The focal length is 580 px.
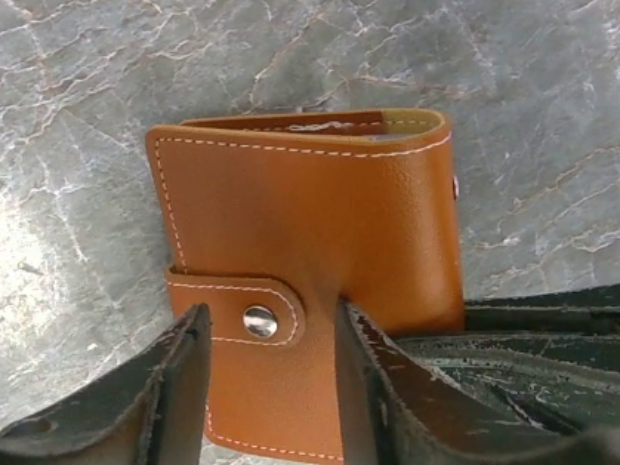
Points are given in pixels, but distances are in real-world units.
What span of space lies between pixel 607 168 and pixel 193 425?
17.0 cm

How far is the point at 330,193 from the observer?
0.128 m

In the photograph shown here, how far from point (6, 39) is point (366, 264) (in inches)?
4.38

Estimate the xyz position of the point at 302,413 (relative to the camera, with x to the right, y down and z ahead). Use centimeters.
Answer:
(-0.2, 5.2, 16.5)

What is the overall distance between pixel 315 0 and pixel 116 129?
0.069 m

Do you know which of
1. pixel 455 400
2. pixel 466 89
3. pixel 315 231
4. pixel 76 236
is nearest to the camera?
pixel 455 400

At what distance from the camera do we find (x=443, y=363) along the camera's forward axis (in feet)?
0.452

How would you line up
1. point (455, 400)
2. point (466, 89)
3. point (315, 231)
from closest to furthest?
point (455, 400) < point (315, 231) < point (466, 89)

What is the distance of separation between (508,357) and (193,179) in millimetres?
84

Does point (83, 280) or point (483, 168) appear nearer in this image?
point (83, 280)

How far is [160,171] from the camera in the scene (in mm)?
144

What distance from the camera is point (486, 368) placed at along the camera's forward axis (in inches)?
5.23

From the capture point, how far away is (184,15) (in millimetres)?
161

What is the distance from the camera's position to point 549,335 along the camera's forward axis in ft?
0.423

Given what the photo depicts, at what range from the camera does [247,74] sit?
16.9cm

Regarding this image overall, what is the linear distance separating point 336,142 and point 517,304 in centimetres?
6.0

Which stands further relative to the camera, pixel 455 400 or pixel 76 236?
pixel 76 236

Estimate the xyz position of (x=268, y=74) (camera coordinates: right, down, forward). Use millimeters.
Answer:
(-12, -46, 170)

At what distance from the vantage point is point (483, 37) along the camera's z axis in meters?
0.186

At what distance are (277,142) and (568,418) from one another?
0.084m

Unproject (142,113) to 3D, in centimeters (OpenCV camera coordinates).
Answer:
(-4.8, -3.4, 16.3)

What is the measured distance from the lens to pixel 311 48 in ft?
0.565

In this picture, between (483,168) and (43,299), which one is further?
(483,168)
